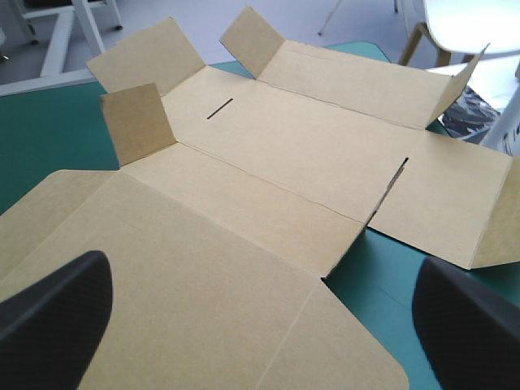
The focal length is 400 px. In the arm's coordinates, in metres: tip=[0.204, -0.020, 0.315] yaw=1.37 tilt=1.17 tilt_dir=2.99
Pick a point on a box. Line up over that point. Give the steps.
Box: pixel (268, 162)
Where the gripper would land: below the image
Error right in the image ≈ -0.016 m
Error up in the image ≈ 0.312 m
Image right, in the arm's axes = (cos(yaw), sin(yaw)) = (cos(1.37), sin(1.37)) = (0.199, 0.980)
Image up, in the arm's axes = (-sin(yaw), cos(yaw)) = (-0.980, 0.199)
Move = error right × image right + error up × image up = -0.016 × (0.199, 0.980) + 0.312 × (-0.980, 0.199) = (-0.309, 0.046) m
New position = tip + move = (0.204, -0.020) + (-0.309, 0.046) = (-0.105, 0.026) m
Length of the move = √((-0.309)² + 0.046²) = 0.312 m
Lined up before moving (within 0.02 m)? 0.312 ≥ 0.02, so no
